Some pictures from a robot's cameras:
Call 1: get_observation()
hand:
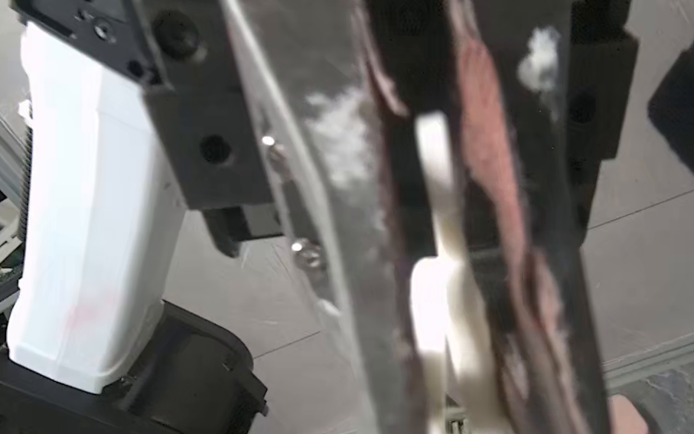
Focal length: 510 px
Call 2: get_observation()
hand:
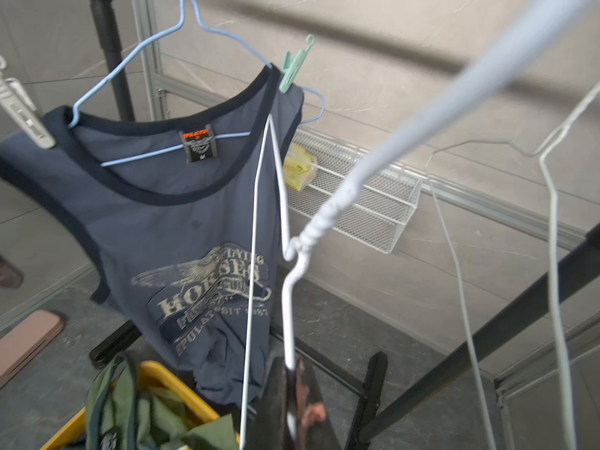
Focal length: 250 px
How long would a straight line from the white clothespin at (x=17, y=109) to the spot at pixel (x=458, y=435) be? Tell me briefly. 894 mm or so.
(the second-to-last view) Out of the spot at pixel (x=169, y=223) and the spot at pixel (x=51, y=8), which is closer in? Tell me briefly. That would be the spot at pixel (x=51, y=8).
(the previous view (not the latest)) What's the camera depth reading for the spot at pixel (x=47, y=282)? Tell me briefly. About 269 mm from the camera.
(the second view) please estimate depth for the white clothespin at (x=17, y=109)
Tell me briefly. Roughly 207 mm.
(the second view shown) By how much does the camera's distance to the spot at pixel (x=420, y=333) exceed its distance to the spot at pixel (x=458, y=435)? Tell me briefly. About 160 mm.
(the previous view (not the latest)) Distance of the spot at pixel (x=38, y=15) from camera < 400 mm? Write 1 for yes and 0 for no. 1
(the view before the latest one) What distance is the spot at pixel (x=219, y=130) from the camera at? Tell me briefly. It's about 112 mm away.
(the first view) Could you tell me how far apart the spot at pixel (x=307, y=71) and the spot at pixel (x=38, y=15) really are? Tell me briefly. roughly 160 mm
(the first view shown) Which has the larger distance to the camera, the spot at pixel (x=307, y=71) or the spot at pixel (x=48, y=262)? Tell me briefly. The spot at pixel (x=48, y=262) is the farther one.
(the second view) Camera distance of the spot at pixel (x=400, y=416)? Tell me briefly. The depth is 391 mm.
